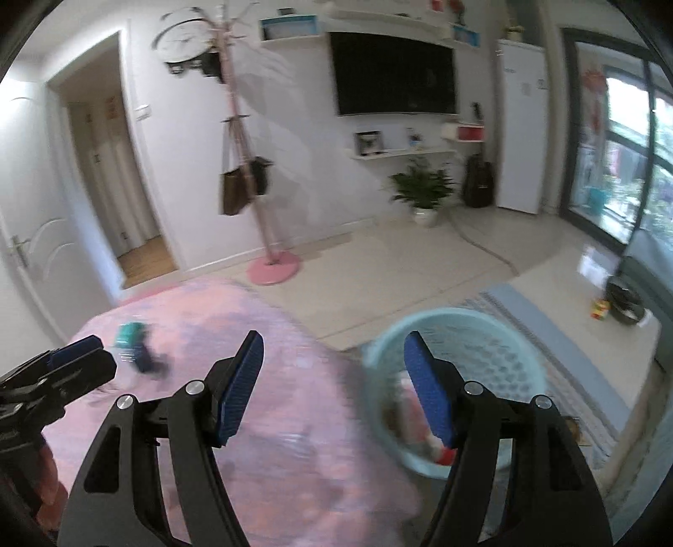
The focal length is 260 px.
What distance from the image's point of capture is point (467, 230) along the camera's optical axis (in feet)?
6.229

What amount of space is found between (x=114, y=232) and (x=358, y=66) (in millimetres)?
3263

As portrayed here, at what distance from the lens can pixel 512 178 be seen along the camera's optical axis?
6.313ft

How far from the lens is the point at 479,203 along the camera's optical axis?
220.5 cm

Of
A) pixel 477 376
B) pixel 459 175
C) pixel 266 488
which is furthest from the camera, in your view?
pixel 459 175

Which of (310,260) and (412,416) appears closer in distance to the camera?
(412,416)

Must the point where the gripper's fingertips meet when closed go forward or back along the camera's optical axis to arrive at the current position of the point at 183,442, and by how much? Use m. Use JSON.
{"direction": "back", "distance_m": 0.081}

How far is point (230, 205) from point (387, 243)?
43.59 inches

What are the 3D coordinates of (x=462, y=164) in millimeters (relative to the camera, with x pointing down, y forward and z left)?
(-1012, 2040, -1172)

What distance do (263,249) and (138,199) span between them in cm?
226.2

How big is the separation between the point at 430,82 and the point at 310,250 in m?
1.637

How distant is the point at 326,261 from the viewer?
1.767 m

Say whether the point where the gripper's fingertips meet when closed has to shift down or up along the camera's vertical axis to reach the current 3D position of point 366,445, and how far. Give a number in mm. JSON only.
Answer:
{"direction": "down", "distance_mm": 109}

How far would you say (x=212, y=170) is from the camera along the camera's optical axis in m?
1.455

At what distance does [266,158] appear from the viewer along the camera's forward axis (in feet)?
5.129

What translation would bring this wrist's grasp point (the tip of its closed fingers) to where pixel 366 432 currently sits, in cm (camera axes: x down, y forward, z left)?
(10.3, 6.8, -2.6)

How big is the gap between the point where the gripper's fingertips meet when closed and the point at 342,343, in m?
1.111

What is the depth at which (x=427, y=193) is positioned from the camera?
1773 millimetres

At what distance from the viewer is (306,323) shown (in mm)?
1331

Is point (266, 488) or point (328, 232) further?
point (328, 232)

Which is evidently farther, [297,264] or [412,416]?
[297,264]

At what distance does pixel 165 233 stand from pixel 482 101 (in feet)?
9.635

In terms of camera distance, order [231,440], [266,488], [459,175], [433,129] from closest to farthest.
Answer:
[266,488] < [231,440] < [433,129] < [459,175]

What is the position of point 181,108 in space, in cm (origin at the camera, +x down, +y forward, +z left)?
(-103.4, 116.5, 96.6)

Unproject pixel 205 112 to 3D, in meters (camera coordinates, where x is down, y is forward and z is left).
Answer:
(-1.000, 1.234, 0.815)

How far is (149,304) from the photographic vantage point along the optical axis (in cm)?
35.8

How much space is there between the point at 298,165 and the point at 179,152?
82.1cm
